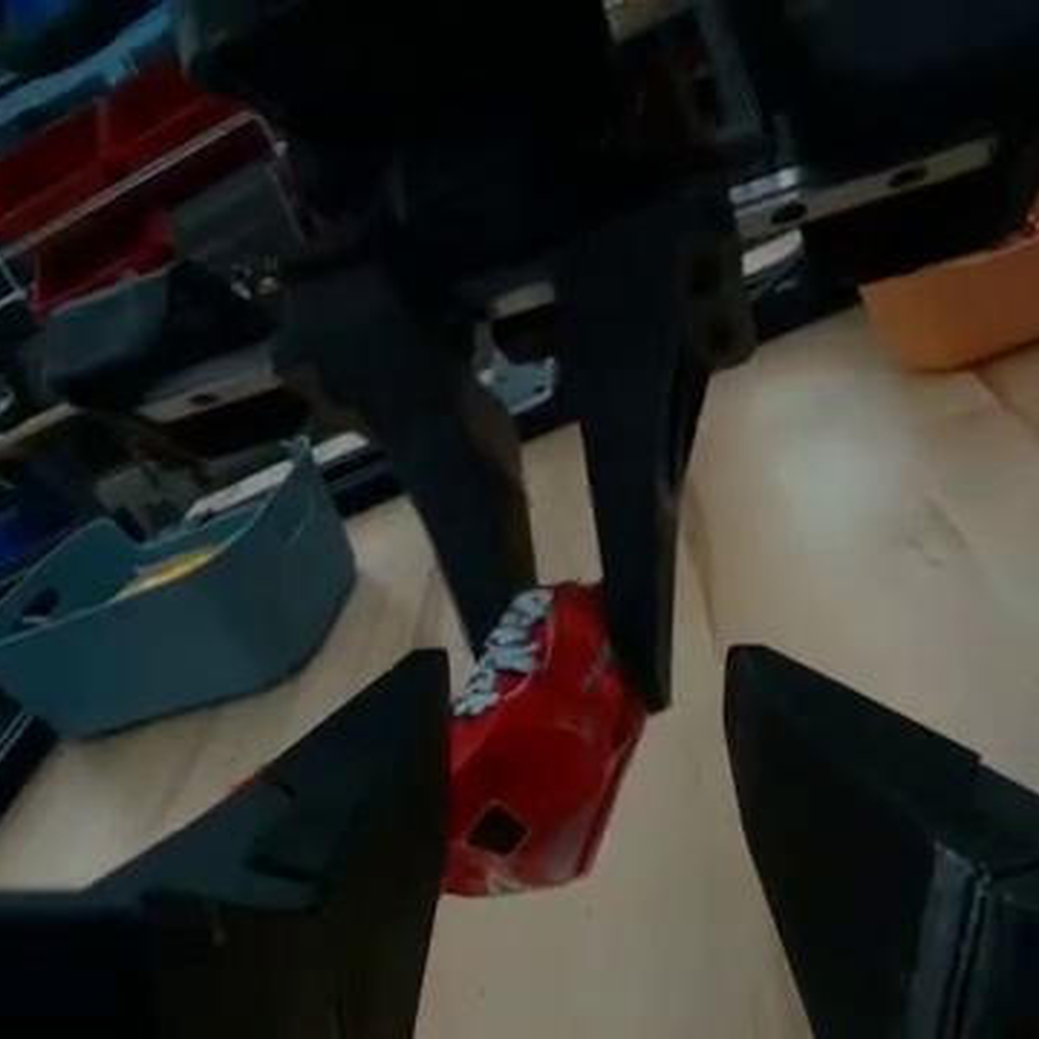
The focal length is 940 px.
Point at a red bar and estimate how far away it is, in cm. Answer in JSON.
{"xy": [529, 734], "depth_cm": 12.7}
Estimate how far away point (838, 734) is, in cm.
7.9
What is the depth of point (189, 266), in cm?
18.1
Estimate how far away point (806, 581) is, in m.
0.346
